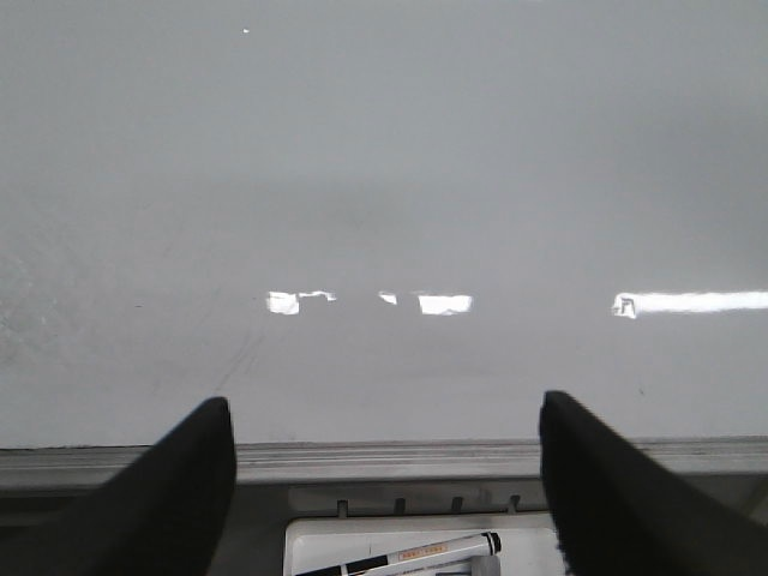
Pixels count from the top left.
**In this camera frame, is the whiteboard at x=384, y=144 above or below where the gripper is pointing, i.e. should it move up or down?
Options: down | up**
up

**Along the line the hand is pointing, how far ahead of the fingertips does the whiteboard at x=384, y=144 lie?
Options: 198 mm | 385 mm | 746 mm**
198 mm

